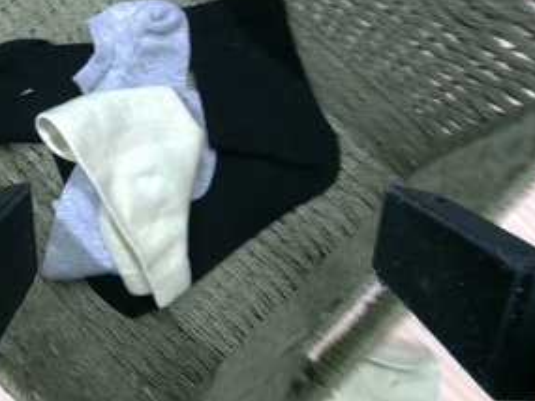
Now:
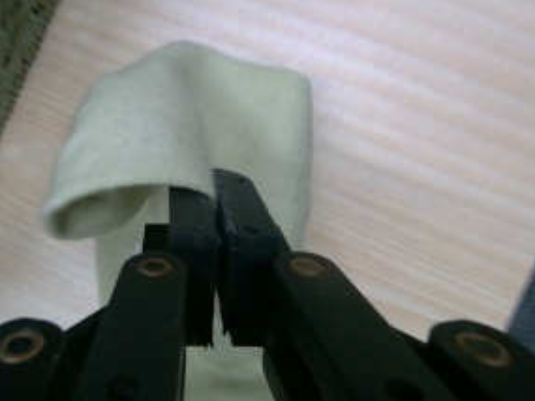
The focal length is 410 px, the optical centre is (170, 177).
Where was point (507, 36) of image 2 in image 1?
out of view
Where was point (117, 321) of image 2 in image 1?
on the gripper
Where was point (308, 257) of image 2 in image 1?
on the gripper
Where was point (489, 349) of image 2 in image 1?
on the gripper
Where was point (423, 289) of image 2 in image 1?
out of view
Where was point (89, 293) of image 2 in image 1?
out of view
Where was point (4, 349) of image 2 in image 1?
on the gripper
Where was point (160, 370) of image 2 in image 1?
on the gripper
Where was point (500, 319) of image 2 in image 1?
out of view
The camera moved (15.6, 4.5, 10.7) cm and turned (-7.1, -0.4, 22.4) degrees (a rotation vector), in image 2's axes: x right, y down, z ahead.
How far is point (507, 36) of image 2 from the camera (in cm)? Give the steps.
Match in image 1: out of view, so can't triangulate
Estimated depth ≈ 14.4 cm
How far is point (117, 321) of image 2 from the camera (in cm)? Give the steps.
Match in image 1: it moves with the camera, so can't triangulate
Estimated depth ≈ 5.9 cm
